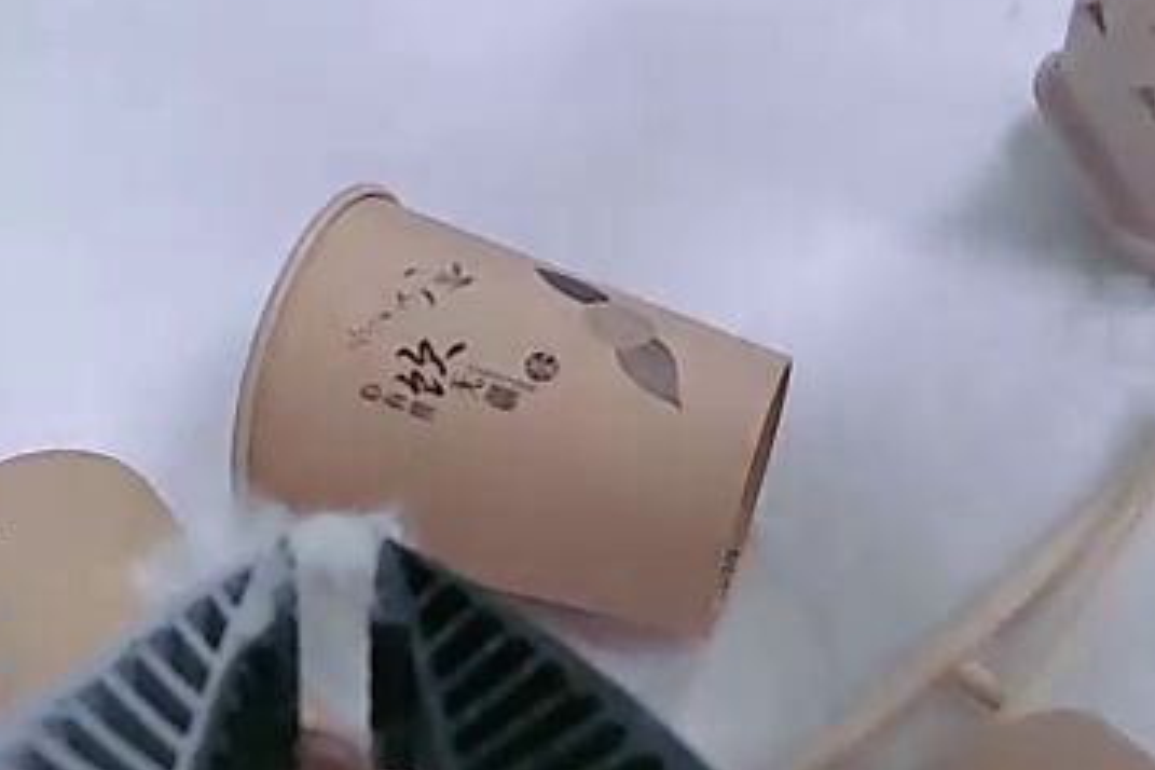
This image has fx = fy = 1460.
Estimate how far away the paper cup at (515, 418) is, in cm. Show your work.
Physical size ≈ 8.7 cm
Endpoints: (264, 320), (749, 510)
Size in the image = sqrt((749 - 264)^2 + (510 - 320)^2) = 521 px
Depth = focal length * physical size / size in the image = 1460 * 8.7 / 521 = 24.4 cm
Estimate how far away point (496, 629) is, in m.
0.121
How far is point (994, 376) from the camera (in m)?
0.294
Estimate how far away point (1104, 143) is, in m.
0.300
